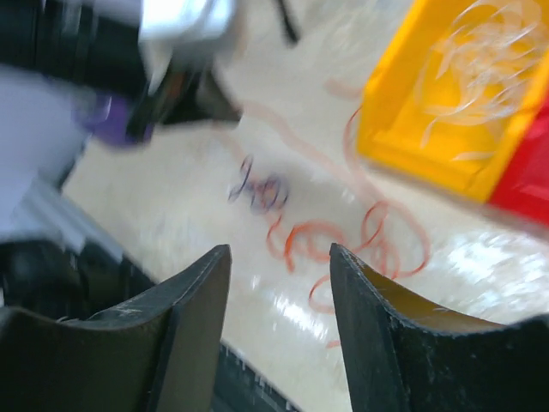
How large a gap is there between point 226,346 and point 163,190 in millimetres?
217

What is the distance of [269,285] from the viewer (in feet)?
1.159

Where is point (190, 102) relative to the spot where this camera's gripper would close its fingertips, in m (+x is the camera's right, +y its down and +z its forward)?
(-0.071, -0.104, 0.118)

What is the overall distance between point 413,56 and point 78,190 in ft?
1.625

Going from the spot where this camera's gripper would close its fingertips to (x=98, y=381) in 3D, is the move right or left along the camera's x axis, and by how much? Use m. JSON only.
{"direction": "left", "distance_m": 0.026}

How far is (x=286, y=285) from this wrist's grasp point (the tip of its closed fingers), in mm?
205

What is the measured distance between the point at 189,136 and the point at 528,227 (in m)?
0.391

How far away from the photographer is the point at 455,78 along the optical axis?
0.324 meters

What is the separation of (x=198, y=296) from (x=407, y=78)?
302 mm

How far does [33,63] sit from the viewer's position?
0.192 meters

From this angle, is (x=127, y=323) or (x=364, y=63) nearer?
(x=127, y=323)

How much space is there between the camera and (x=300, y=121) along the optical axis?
1.278ft

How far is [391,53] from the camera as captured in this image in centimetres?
27.8

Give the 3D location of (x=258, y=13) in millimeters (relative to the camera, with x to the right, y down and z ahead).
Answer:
(-31, -273, 461)

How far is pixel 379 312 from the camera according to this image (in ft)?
0.242

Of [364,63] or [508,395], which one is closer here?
[508,395]

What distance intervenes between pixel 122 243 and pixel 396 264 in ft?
1.151

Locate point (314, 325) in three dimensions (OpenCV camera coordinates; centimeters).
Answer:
(3.2, 11.0, 32.4)

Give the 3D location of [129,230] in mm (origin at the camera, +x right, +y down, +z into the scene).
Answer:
(-205, 26, 453)

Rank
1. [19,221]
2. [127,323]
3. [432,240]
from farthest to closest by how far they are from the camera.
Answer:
[19,221] → [432,240] → [127,323]

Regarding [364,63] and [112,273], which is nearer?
[364,63]

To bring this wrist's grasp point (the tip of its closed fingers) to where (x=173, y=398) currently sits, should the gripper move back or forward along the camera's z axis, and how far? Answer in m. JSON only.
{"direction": "back", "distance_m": 0.075}

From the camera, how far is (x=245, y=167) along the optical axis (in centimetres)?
40.3

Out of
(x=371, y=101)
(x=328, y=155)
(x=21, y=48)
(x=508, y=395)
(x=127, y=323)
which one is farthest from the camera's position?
(x=328, y=155)

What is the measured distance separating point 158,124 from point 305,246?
0.594 feet

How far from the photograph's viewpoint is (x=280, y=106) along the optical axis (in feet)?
1.334

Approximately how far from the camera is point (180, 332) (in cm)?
7.7
